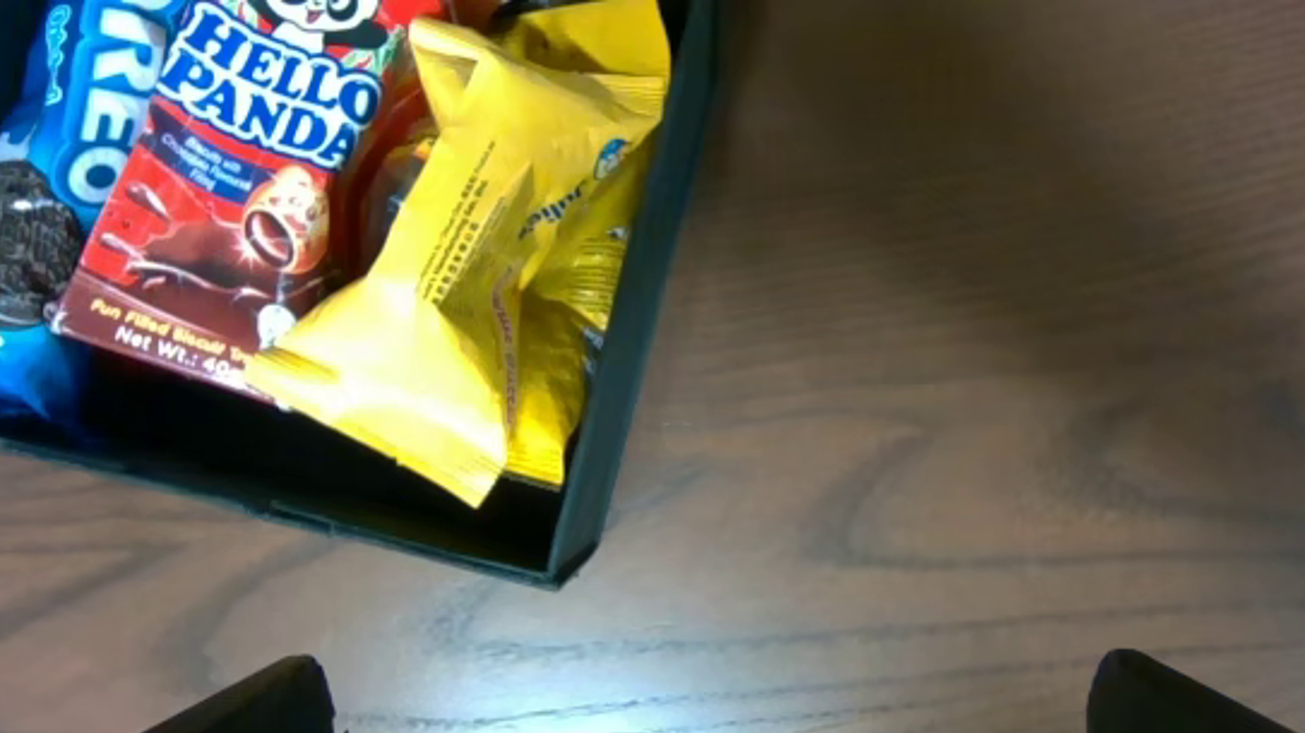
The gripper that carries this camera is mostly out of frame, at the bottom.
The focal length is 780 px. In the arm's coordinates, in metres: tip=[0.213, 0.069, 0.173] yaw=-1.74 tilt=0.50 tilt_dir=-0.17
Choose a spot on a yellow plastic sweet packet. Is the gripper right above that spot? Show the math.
Yellow plastic sweet packet: pixel (392, 364)
Where the gripper would land: (698, 563)
Gap right in the image: about -0.074 m
Gap up in the image: about 0.057 m
Image right, in the arm's axes = (cos(yaw), sin(yaw)) = (cos(-1.74), sin(-1.74)) = (-0.168, -0.986)
Image up, in the arm's axes = (-sin(yaw), cos(yaw)) = (0.986, -0.168)
Move = gap right * image right + gap up * image up = -0.074 * (-0.168, -0.986) + 0.057 * (0.986, -0.168) = (0.069, 0.063) m
New position = tip + move = (0.213, 0.069) + (0.069, 0.063) = (0.282, 0.132) m
Length of the move = sqrt(0.069^2 + 0.063^2) = 0.093 m
Lined up (within 0.02 m)? 0.093 >= 0.02, so no
